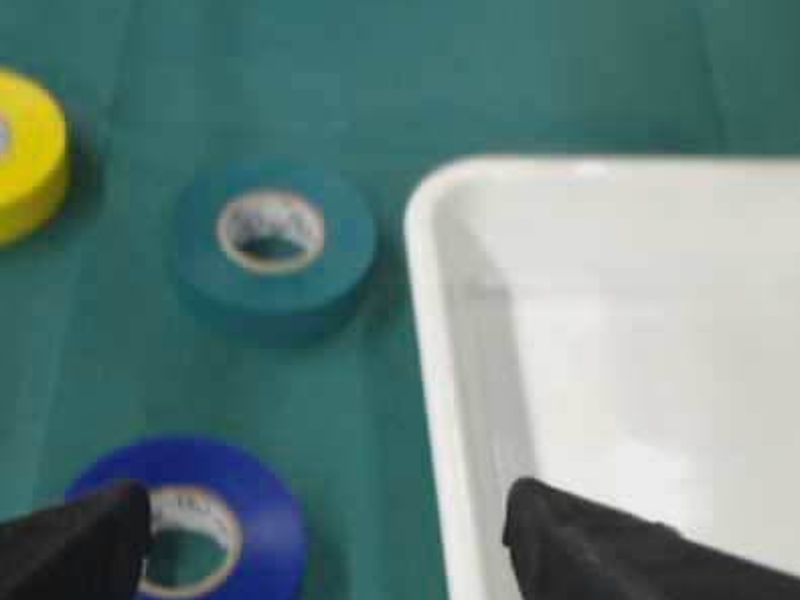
[request] Tell me if the blue roll @ [290, 298] is wider than 0.1 m. Return a boolean.
[reply] False
[request] Guess how far the blue roll @ [290, 298] is from the lens.
[reply] 0.432 m.
